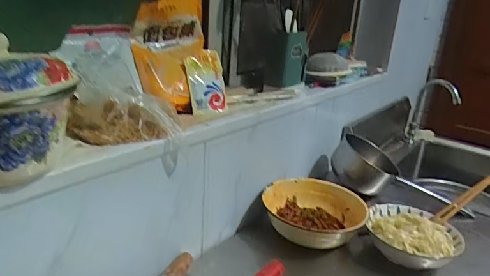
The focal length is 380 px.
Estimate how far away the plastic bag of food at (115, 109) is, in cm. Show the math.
Edge pixels: (73, 26), (169, 175)
True size: about 26.4 cm
Size in the image = sqrt((169 - 73)^2 + (175 - 26)^2) = 177 px
Distance from the camera = focal length * true size / size in the image = 380 * 26.4 / 177 = 56.7 cm
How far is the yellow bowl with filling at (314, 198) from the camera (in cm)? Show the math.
Edge pixels: (261, 195), (366, 221)
True size: about 22.8 cm
Size in the image = sqrt((366 - 261)^2 + (221 - 195)^2) = 108 px
Distance from the camera = focal length * true size / size in the image = 380 * 22.8 / 108 = 80.2 cm
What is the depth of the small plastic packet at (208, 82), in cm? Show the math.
Edge pixels: (203, 49), (214, 113)
True size: about 12.0 cm
Size in the image = sqrt((214 - 203)^2 + (113 - 49)^2) = 65 px
Distance from the camera = focal length * true size / size in the image = 380 * 12.0 / 65 = 70.2 cm
